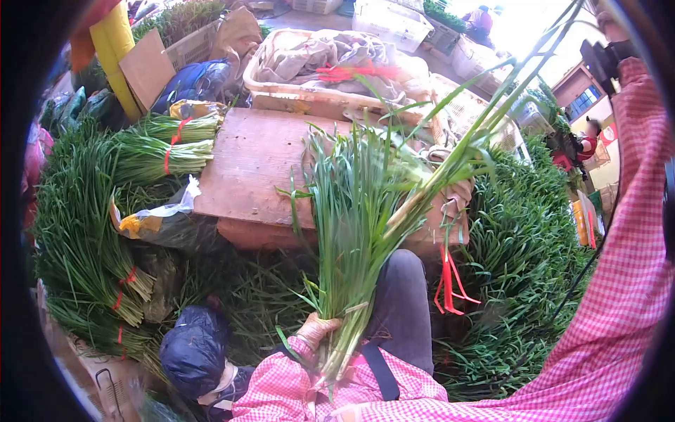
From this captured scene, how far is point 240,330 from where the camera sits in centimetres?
47.9

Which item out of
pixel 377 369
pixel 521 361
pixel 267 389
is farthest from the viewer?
pixel 521 361

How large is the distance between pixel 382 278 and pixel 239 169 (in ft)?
1.342

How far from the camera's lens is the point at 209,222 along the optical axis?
1.718ft

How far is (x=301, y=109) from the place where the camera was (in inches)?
23.35

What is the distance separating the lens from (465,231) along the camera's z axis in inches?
23.00

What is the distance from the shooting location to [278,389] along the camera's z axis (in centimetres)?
24.9

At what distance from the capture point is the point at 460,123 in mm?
1078

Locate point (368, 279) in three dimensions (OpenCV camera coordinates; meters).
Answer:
(0.034, 0.131, 0.405)

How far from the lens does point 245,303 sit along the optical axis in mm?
497

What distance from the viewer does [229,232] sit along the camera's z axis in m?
0.437

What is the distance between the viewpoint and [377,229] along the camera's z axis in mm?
400

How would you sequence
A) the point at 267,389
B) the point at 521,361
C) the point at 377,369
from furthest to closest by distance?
the point at 521,361
the point at 377,369
the point at 267,389

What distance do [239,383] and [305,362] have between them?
0.454 ft

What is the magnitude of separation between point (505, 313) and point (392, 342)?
1.369 ft

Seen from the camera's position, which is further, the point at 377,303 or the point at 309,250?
the point at 309,250

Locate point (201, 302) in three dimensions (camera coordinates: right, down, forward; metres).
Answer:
(-0.483, 0.293, 0.525)

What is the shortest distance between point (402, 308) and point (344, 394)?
20.4cm

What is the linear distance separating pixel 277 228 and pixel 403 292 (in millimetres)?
297

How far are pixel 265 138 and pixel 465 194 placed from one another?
59.9 cm

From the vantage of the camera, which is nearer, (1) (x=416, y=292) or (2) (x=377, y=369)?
(2) (x=377, y=369)

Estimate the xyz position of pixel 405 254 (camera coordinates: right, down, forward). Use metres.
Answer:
(0.112, 0.090, 0.437)

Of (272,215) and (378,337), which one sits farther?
(272,215)
